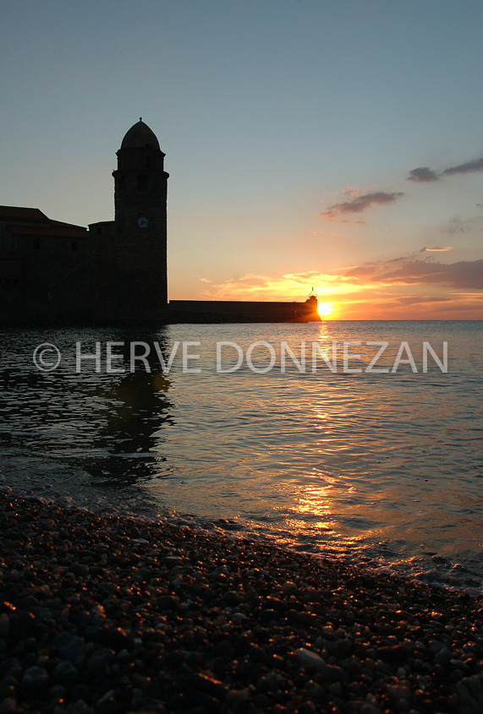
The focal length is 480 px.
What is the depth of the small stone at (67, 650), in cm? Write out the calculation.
Edge pixels: (74, 635), (74, 665)
Physical span ≈ 14.1 cm
Apparent span = 665 - 635 = 30 px
Depth = focal length * physical span / apparent span = 480 * 14.1 / 30 = 225.6 cm
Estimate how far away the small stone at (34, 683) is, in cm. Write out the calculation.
Edge pixels: (34, 665), (34, 696)
Physical span ≈ 13.4 cm
Apparent span = 696 - 665 = 31 px
Depth = focal length * physical span / apparent span = 480 * 13.4 / 31 = 207.5 cm
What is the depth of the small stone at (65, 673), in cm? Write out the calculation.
Edge pixels: (53, 673), (78, 673)
Physical span ≈ 11.3 cm
Apparent span = 78 - 53 = 25 px
Depth = focal length * physical span / apparent span = 480 * 11.3 / 25 = 217.0 cm
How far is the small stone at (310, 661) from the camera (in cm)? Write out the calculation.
Edge pixels: (294, 652), (326, 666)
Physical span ≈ 17.3 cm
Apparent span = sqrt((326 - 294)^2 + (666 - 652)^2) = 35 px
Depth = focal length * physical span / apparent span = 480 * 17.3 / 35 = 237.3 cm
